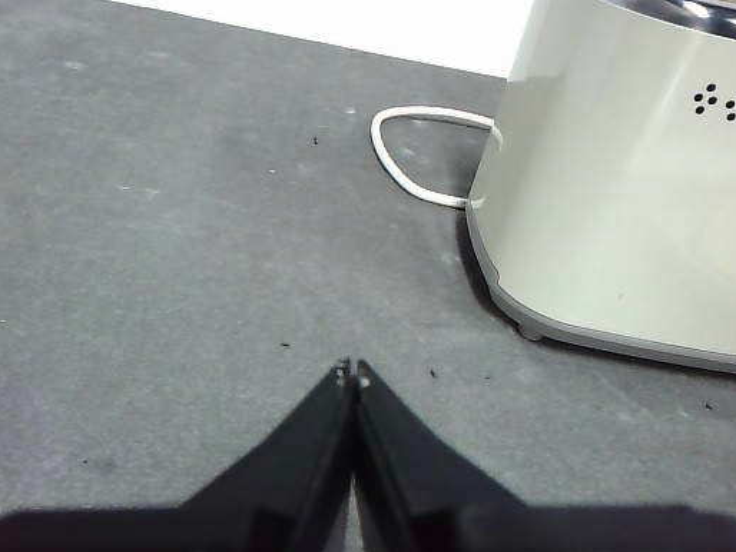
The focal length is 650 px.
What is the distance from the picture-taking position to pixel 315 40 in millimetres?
745

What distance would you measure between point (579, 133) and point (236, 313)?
0.18m

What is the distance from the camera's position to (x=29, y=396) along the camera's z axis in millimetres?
262

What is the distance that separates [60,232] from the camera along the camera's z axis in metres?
0.35

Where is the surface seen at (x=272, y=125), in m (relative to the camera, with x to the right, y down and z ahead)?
(-0.078, -0.123, 0.523)

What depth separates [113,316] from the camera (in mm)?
308

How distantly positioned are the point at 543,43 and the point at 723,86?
0.09 m

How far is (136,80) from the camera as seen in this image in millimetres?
545

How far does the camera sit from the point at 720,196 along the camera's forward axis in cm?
28.6

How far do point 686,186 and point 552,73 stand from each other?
0.08m

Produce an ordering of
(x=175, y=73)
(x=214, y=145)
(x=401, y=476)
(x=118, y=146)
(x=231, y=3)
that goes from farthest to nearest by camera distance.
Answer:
(x=231, y=3) → (x=175, y=73) → (x=214, y=145) → (x=118, y=146) → (x=401, y=476)

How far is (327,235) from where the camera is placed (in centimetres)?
40.4

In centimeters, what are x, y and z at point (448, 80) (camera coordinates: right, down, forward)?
(9.0, -21.7, 71.7)

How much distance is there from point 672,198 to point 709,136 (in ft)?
0.10

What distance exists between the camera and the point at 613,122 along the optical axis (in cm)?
28.0

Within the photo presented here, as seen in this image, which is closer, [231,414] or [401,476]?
[401,476]

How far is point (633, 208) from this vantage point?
0.29 meters

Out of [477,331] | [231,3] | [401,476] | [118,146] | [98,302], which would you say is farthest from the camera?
[231,3]

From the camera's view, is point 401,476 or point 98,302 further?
point 98,302

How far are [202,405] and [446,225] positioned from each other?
8.93 inches

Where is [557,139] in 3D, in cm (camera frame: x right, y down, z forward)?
(8.8, -6.4, 30.3)

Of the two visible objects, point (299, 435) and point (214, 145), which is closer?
point (299, 435)

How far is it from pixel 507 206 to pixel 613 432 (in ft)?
0.40
